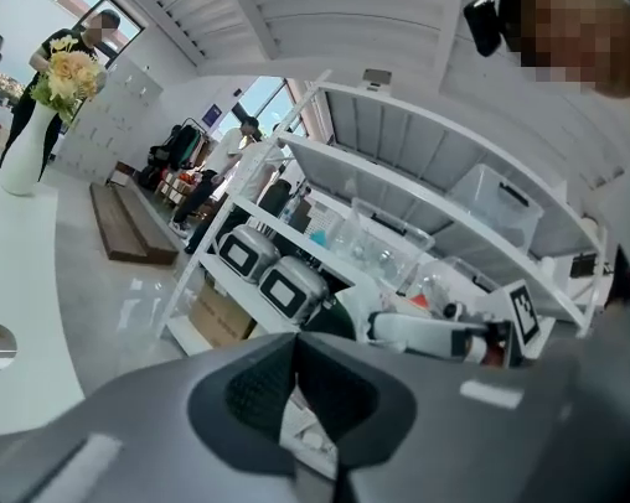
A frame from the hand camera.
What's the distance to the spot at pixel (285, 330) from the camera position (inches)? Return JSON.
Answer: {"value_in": 29.7}
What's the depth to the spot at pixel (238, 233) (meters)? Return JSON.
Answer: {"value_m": 0.951}
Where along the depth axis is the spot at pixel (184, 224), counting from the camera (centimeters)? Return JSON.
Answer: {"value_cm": 186.6}
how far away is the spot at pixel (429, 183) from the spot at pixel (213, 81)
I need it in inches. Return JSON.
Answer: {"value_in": 162.1}
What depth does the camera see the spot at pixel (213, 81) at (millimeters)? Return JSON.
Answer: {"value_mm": 2483}
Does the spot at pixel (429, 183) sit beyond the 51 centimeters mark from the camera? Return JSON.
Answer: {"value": true}
